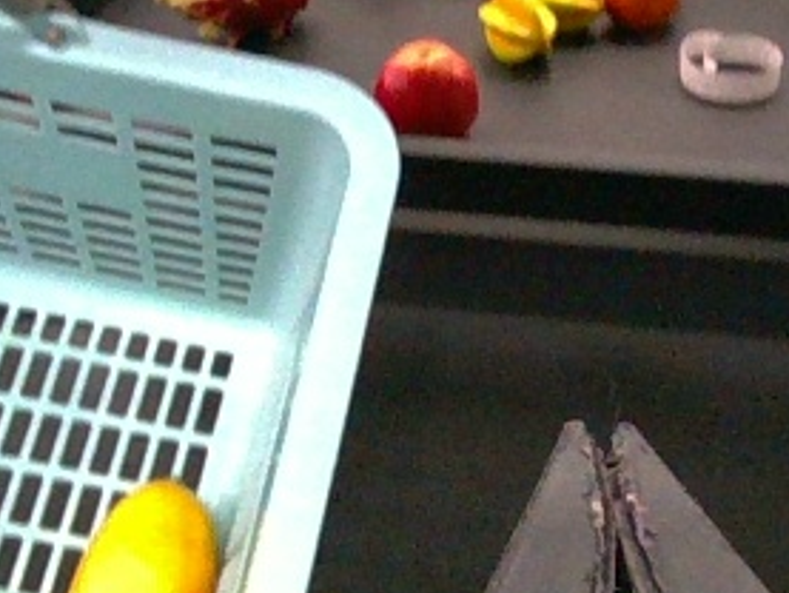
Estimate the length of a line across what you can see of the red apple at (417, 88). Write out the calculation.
True span ~ 9.0 cm
Opposite edges: (374, 88), (477, 88)
Span in the image = 477 - 374 = 103 px
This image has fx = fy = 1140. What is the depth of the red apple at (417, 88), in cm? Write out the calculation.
Distance from the camera = focal length * true span / span in the image = 1140 * 9.0 / 103 = 99.6 cm
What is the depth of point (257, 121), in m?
0.428
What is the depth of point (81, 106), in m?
0.433
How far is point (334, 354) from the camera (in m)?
0.368
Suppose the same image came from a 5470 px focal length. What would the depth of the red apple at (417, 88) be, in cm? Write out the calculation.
Distance from the camera = focal length * true span / span in the image = 5470 * 9.0 / 103 = 478.0 cm
